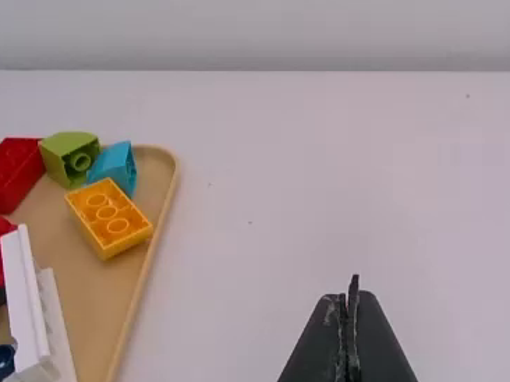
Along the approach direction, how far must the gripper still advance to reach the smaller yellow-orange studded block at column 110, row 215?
21.9 centimeters
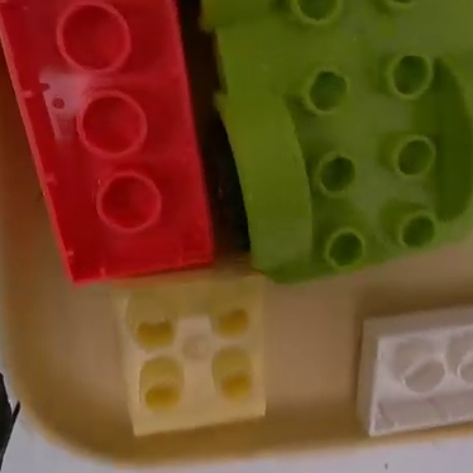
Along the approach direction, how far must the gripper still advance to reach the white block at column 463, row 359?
3.7 centimeters
